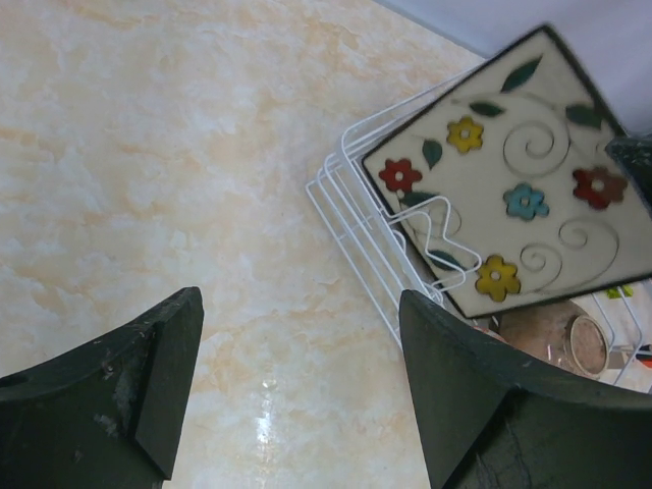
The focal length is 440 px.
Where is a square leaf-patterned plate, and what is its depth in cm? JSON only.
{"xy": [521, 194], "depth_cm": 39.4}
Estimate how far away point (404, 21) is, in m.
0.604
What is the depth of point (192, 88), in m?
0.435
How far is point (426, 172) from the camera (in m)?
0.440
